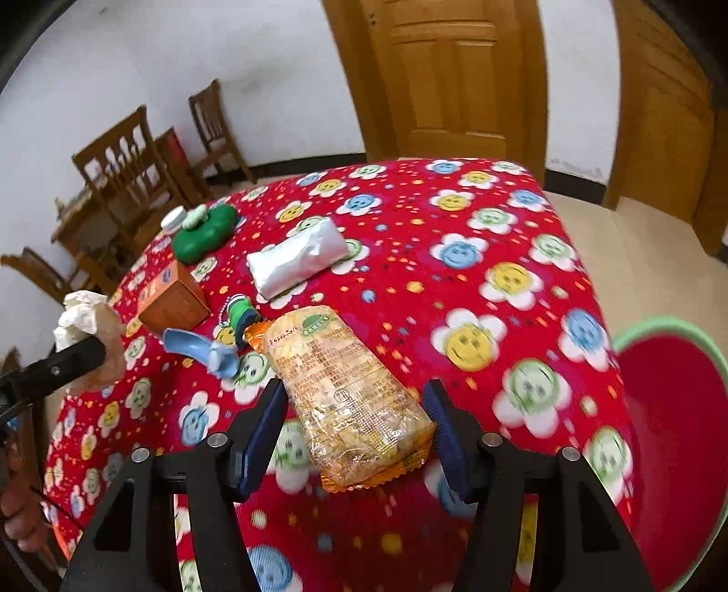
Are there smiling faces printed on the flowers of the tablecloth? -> Yes, there are.
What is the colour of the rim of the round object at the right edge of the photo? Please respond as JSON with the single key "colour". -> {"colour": "light green"}
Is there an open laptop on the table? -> No, there is no laptop on the table.
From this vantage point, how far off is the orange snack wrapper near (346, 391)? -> Its depth is about 10.4 cm.
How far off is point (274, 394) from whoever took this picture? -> The depth is 10.1 cm.
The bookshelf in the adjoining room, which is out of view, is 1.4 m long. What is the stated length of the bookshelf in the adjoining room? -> 1.4 m
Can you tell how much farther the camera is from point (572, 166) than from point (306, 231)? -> Around 72.1 cm, I think.
